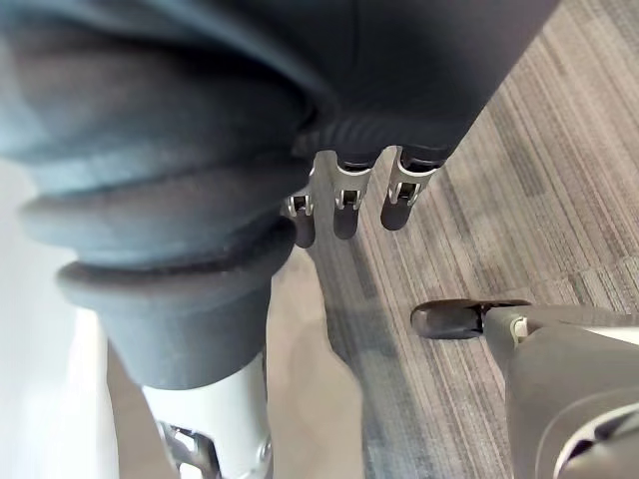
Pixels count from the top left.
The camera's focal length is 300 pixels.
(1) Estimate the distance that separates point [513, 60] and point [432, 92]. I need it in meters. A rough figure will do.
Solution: 0.02
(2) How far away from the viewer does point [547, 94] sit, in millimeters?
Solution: 542
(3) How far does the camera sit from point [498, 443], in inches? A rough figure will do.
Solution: 19
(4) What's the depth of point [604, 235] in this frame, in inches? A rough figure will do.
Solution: 19
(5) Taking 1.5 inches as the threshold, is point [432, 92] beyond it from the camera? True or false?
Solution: True.
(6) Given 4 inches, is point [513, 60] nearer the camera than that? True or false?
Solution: True.
